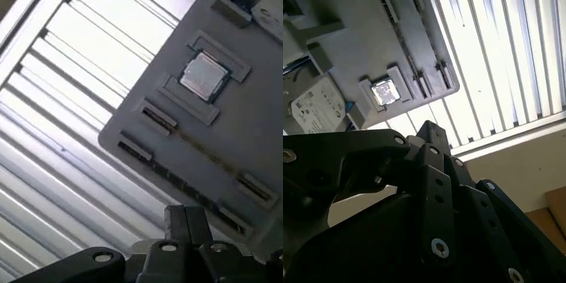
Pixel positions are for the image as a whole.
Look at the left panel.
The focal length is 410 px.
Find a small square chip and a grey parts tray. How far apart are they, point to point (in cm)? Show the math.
Small square chip: pixel (204, 74), depth ≈ 35.7 cm
Grey parts tray: pixel (268, 146), depth ≈ 37.1 cm
Gap across the image ≈ 8.8 cm
Depth gap = 37.1 − 35.7 = 1.4 cm
Distance = √(gap across the image² + depth gap²) = √(8.8² + 1.4²) = 8.9 cm
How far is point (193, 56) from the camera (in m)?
0.358
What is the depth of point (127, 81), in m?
0.376
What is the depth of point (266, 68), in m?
0.367
